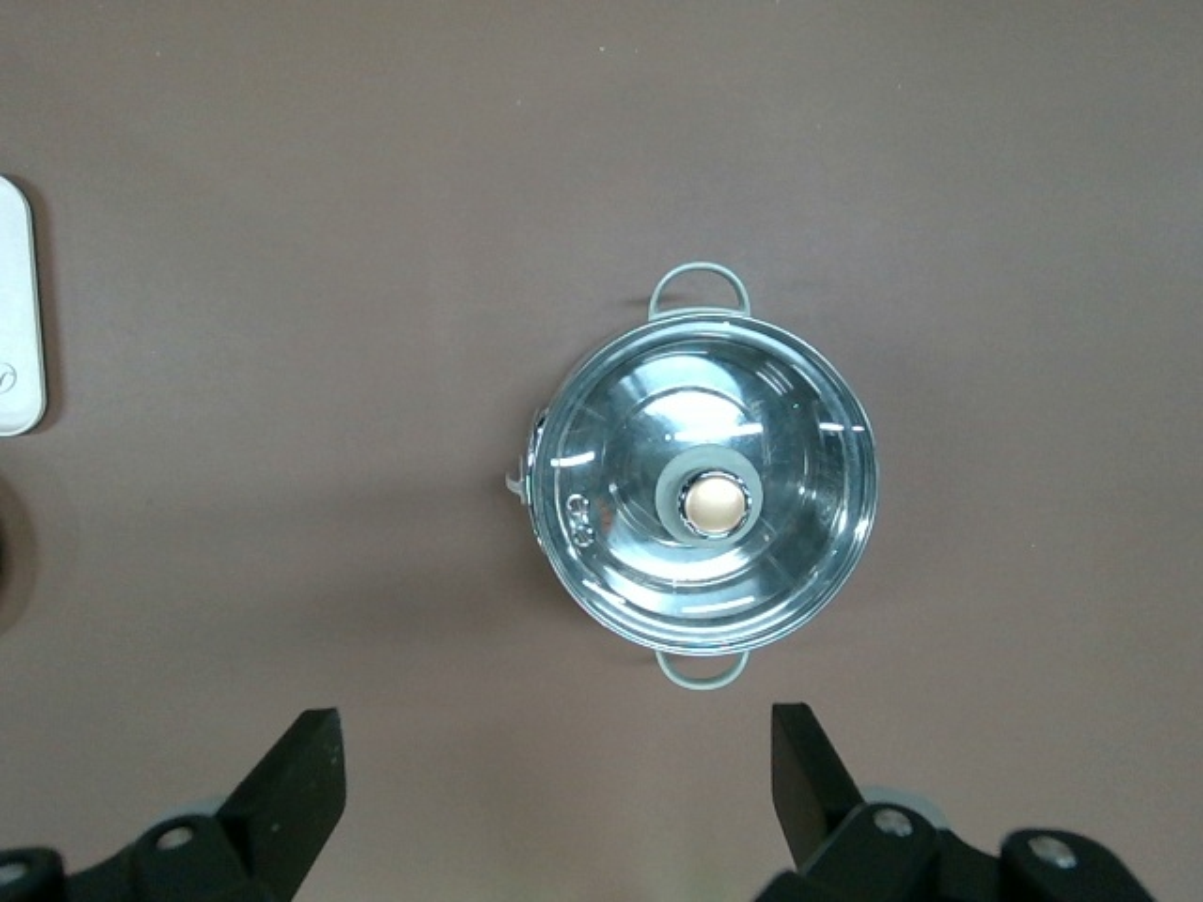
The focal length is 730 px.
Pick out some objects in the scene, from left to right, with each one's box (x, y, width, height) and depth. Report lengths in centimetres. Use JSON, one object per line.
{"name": "white plastic device", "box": [0, 177, 45, 261], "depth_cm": 61.9}
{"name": "silver pot with glass lid", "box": [508, 263, 370, 427], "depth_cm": 45.8}

